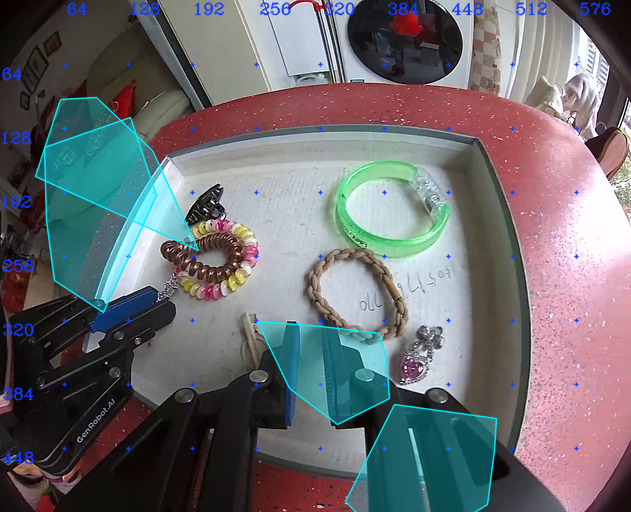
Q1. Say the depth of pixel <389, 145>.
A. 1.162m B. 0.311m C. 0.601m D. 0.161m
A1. D

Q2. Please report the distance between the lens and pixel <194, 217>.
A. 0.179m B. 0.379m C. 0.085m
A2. A

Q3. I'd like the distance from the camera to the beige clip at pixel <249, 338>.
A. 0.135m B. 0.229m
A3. A

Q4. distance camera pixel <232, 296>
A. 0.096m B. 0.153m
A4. B

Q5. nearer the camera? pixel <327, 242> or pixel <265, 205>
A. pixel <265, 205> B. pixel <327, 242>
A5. B

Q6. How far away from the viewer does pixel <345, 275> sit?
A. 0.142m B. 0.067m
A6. A

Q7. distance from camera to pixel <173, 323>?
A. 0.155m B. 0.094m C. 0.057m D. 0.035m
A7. A

